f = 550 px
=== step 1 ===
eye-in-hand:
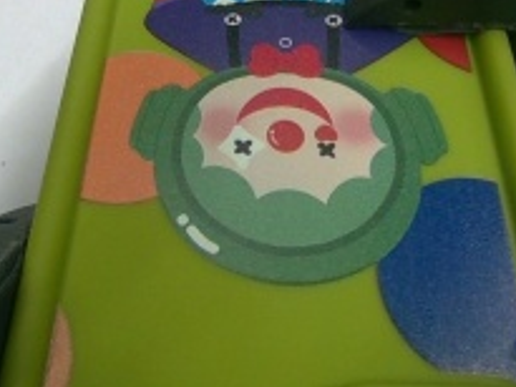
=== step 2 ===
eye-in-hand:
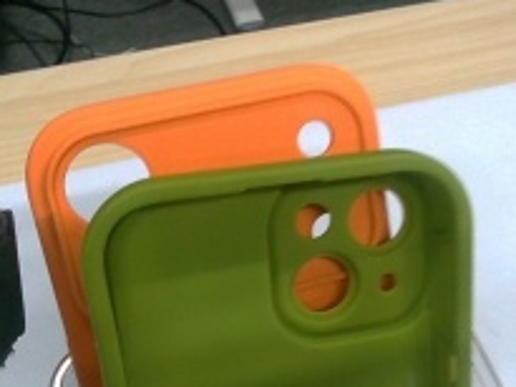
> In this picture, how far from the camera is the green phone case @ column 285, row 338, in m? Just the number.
0.113
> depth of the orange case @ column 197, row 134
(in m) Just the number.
0.108
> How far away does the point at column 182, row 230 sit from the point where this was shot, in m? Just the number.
0.101
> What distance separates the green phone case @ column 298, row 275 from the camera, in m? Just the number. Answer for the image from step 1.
0.071
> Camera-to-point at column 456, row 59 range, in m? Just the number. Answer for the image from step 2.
0.334
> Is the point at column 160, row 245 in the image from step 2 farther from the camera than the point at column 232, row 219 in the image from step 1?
yep
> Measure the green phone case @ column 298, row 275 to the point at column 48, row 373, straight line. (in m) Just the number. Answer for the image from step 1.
0.033
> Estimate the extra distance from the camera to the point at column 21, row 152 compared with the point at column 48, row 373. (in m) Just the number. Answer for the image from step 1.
0.103
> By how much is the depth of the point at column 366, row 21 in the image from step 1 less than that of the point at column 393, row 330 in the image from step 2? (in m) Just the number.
0.030
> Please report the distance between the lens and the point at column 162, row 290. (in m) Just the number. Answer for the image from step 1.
0.070
